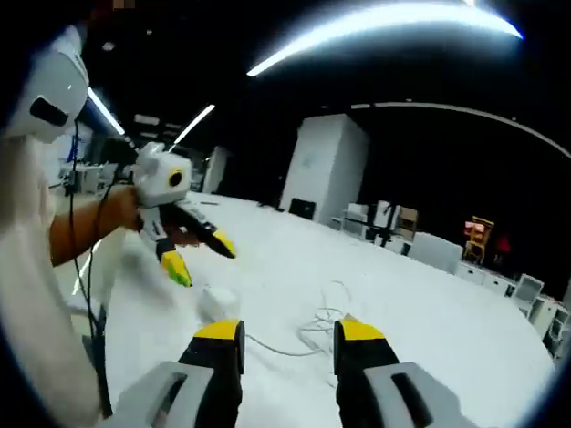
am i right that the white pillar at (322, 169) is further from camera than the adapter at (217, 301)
yes

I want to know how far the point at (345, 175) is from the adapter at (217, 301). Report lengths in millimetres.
3167 mm

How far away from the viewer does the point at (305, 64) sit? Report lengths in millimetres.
2009 mm

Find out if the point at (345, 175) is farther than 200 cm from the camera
yes

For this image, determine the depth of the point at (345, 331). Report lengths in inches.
3.3 in

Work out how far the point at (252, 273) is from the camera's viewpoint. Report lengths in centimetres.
35.2 cm

